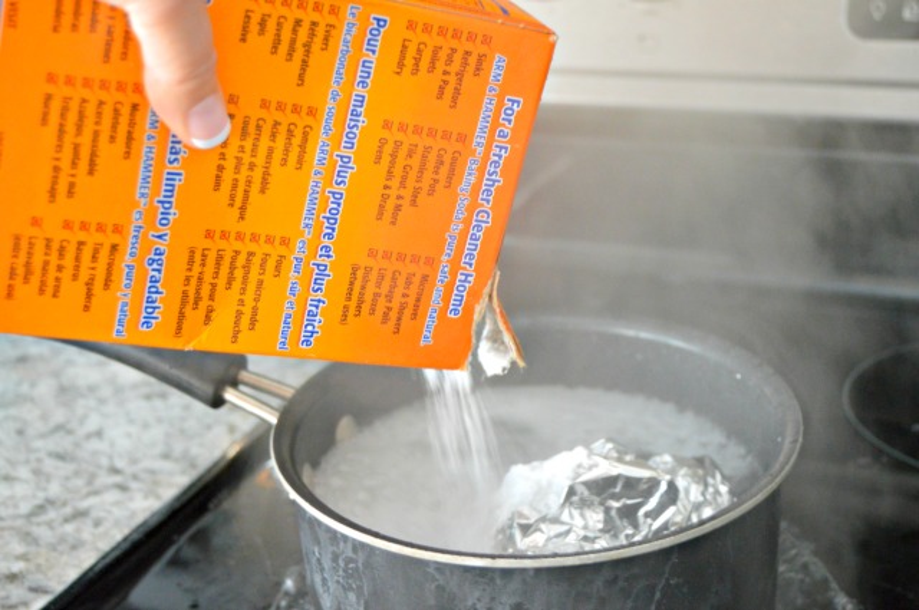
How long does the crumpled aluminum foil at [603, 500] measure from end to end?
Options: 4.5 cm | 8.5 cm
8.5 cm
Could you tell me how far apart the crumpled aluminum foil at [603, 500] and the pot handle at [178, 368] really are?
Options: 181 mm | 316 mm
181 mm
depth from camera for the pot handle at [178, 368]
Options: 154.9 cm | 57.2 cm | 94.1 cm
57.2 cm
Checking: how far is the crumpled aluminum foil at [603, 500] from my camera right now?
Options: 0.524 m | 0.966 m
0.524 m
